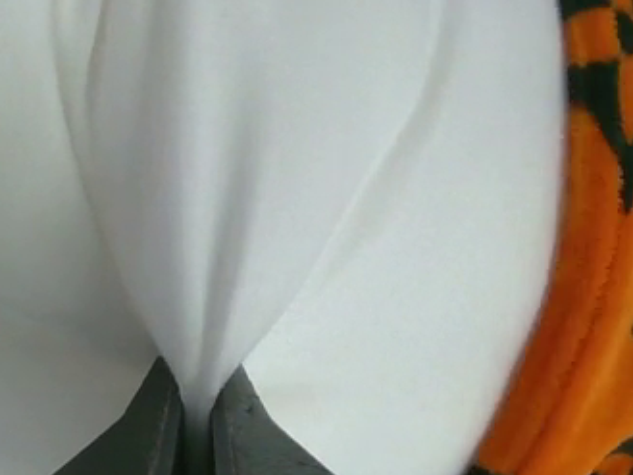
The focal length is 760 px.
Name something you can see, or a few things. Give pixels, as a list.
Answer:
- pillow (337, 135)

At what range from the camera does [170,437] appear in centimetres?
9.8

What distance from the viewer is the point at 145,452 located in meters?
0.091

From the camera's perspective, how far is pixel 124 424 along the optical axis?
0.333 feet

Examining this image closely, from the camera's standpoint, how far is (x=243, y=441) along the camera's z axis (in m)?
0.097

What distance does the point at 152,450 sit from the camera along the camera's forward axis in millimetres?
92

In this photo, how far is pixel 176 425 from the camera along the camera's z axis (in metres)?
0.103
